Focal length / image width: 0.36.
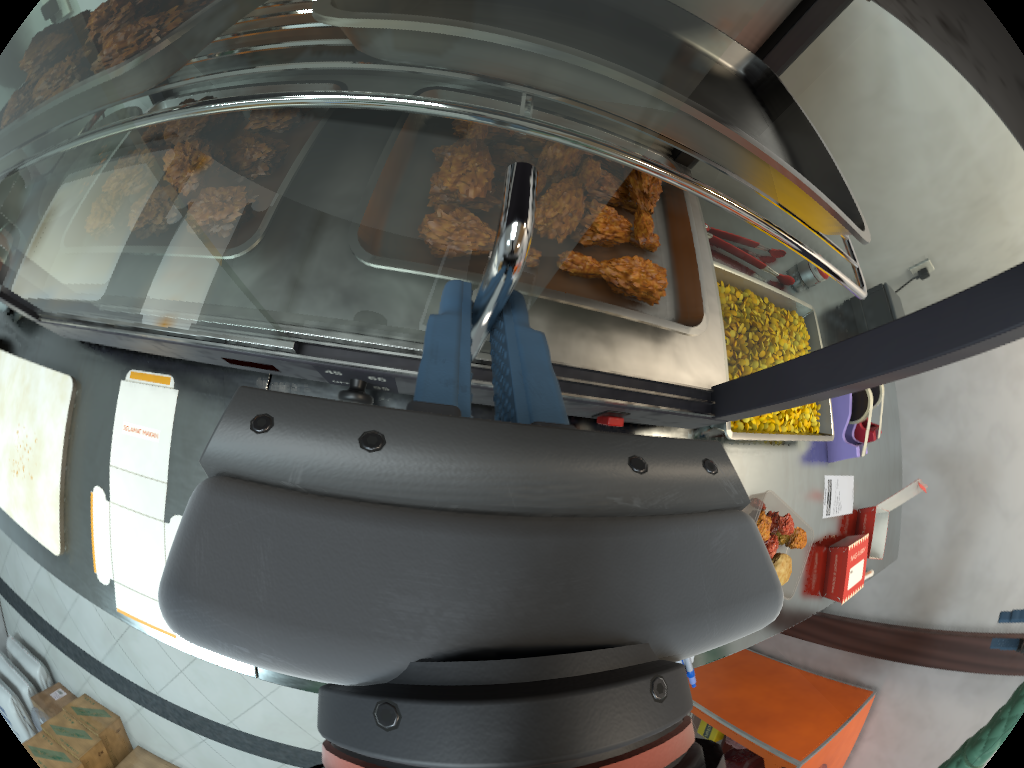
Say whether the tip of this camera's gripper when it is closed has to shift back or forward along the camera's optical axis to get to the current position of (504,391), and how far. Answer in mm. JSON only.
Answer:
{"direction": "back", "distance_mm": 41}

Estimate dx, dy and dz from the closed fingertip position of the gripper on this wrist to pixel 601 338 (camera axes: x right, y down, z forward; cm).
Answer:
(9.5, -0.9, 17.8)

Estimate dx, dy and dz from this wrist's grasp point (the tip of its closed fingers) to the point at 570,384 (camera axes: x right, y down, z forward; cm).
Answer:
(6.3, 3.3, 16.2)

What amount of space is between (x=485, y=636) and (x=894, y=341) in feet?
0.965

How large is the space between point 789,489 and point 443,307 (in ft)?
2.038

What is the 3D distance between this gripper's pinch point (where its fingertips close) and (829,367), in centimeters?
26.6

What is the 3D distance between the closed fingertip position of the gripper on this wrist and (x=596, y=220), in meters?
0.223

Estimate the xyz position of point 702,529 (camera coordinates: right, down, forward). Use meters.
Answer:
(0.036, 0.027, 0.059)

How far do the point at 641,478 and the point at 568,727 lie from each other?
49mm

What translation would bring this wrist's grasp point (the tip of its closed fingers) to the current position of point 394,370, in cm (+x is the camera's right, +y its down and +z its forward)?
(-7.7, 2.2, 12.1)

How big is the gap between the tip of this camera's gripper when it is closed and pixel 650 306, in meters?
0.258

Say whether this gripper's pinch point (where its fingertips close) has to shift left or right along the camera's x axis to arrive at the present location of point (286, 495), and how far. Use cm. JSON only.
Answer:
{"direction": "left", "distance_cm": 2.1}

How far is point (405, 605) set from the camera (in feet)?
0.128

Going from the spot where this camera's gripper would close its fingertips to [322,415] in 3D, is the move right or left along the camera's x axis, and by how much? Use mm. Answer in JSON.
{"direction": "left", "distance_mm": 21}

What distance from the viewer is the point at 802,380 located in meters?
0.235

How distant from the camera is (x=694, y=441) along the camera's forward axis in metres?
0.079

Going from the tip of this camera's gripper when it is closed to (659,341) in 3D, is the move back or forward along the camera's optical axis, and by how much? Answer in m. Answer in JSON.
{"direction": "forward", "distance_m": 0.196}

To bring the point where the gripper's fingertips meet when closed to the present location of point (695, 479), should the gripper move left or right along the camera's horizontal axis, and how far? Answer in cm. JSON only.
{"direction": "right", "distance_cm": 5.2}

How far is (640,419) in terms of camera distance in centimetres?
37.1

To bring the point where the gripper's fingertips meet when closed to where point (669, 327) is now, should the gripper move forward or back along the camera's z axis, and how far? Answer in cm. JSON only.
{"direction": "forward", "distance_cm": 16.3}
